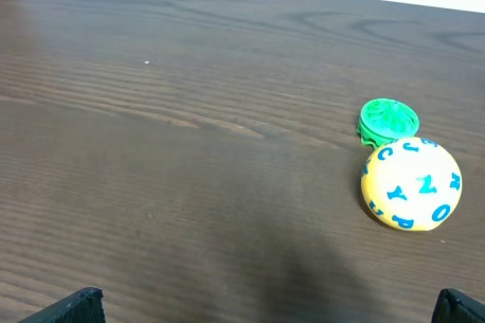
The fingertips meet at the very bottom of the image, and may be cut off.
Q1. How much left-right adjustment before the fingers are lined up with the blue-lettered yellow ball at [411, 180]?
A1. right 9.3 centimetres

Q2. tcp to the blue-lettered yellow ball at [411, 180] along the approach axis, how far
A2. 12.4 centimetres

